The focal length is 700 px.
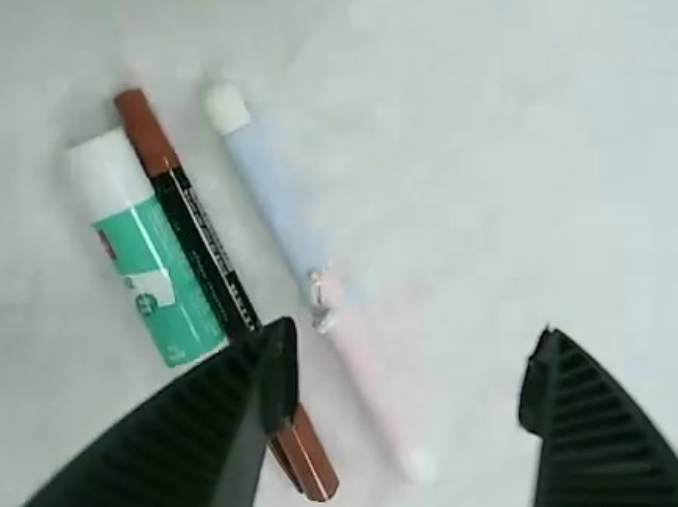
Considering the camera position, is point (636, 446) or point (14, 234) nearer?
point (636, 446)

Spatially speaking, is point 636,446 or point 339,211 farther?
point 339,211

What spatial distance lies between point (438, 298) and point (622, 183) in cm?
6.7

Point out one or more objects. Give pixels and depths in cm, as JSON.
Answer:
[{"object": "green glue stick", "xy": [147, 264], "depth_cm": 20.0}, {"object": "pale pen", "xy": [288, 248], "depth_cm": 21.3}, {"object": "brown-tipped pen", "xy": [213, 276], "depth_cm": 20.8}]

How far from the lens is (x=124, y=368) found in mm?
216

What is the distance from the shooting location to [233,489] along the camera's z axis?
99 millimetres

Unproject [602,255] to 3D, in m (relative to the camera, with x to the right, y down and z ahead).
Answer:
(0.083, 0.000, 0.222)

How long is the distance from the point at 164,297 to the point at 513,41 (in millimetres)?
127

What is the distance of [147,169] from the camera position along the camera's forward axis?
202 millimetres

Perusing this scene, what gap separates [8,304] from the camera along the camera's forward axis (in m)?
0.209

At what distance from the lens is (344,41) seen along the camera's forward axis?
0.203 m

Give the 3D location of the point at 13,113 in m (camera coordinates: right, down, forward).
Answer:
(-0.092, -0.040, 0.198)

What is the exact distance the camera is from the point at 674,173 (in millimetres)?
219

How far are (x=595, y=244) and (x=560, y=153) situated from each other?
31mm

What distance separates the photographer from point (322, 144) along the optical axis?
0.208 m

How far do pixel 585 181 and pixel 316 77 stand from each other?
0.291 feet

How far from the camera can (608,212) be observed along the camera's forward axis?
220 millimetres

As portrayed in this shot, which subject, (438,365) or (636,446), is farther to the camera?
(438,365)
